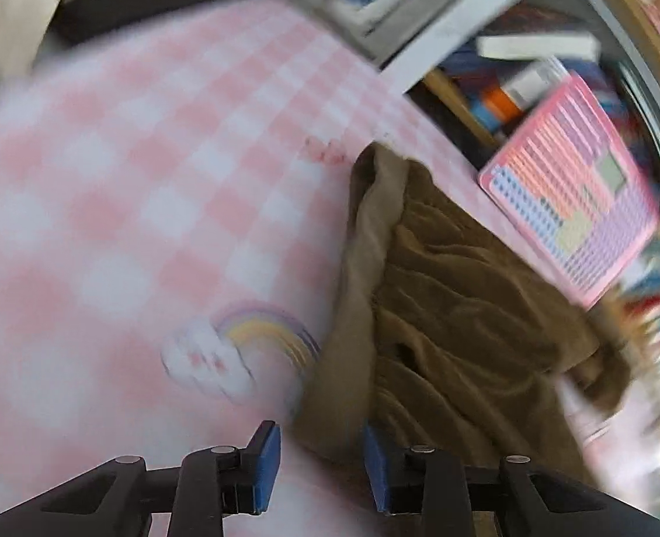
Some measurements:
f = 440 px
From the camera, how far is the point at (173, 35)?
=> around 11.2 in
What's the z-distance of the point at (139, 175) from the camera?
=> around 8.1 in
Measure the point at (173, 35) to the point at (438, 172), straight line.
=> around 11.6 in
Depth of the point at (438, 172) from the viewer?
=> around 17.8 in
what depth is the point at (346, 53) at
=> around 18.6 in
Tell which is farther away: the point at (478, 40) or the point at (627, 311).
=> the point at (627, 311)
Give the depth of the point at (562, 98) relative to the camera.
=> around 18.8 in
